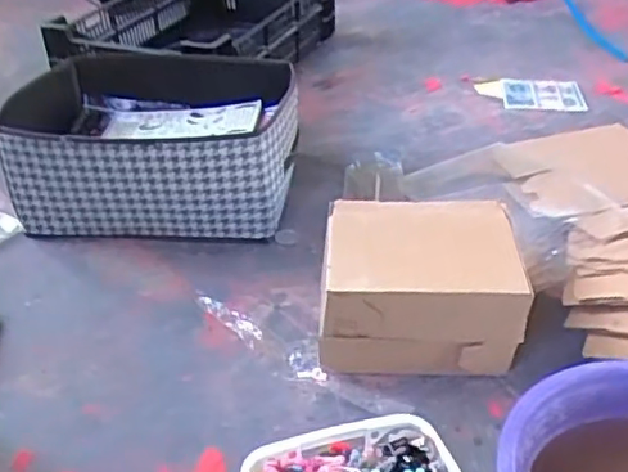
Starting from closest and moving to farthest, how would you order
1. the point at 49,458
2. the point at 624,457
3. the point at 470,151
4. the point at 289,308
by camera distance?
the point at 624,457
the point at 49,458
the point at 289,308
the point at 470,151

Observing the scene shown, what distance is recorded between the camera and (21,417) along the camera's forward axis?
87.4cm

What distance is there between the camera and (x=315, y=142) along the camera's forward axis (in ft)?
4.71

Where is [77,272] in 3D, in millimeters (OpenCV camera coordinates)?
(-370, 56, 1139)

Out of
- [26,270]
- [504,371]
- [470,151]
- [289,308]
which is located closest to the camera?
[504,371]

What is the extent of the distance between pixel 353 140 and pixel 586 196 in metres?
0.50

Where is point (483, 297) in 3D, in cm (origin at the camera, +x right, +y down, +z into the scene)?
(19.2, 7.0, 82.6)

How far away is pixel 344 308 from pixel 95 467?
0.33 m

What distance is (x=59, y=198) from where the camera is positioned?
1155 millimetres

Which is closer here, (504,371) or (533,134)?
(504,371)

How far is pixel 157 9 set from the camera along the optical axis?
6.602 ft

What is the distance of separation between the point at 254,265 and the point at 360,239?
9.75 inches

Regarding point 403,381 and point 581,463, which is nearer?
point 581,463

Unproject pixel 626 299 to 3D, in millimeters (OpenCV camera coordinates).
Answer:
(383, 77, 894)

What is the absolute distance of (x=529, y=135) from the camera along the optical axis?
1370mm

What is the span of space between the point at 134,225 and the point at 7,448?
43.5 cm

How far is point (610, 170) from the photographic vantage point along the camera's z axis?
112.4 centimetres

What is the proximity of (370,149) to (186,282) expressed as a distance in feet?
1.65

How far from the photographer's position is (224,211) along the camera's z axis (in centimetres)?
113.4

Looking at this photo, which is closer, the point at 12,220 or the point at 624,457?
the point at 624,457

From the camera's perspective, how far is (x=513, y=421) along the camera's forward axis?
710 millimetres

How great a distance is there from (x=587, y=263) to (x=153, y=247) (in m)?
0.65

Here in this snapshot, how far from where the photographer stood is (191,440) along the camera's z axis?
0.83 m
